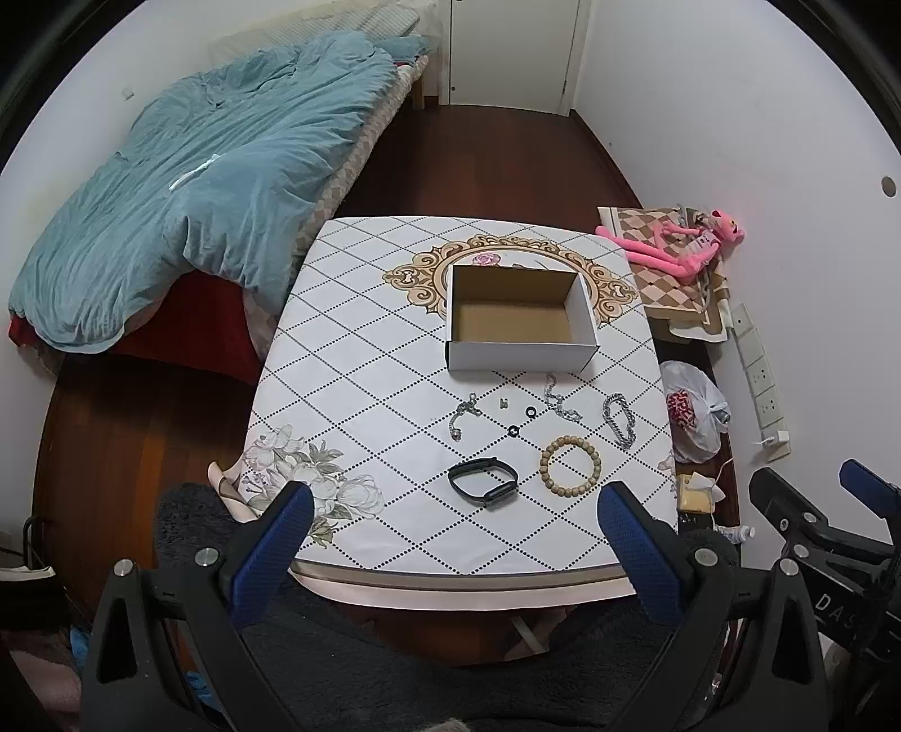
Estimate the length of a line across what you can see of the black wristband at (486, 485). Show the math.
True size: about 5.2 cm
Opposite edges: (475, 459), (493, 502)
Apparent size = sqrt((493 - 475)^2 + (502 - 459)^2) = 47 px
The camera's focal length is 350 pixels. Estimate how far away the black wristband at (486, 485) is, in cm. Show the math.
Distance from the camera = focal length * true size / apparent size = 350 * 5.2 / 47 = 38.7 cm
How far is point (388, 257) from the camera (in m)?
0.530
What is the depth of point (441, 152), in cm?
149.2
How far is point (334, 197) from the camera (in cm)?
64.8
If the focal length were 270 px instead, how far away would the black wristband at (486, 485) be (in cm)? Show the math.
Distance from the camera = focal length * true size / apparent size = 270 * 5.2 / 47 = 29.9 cm
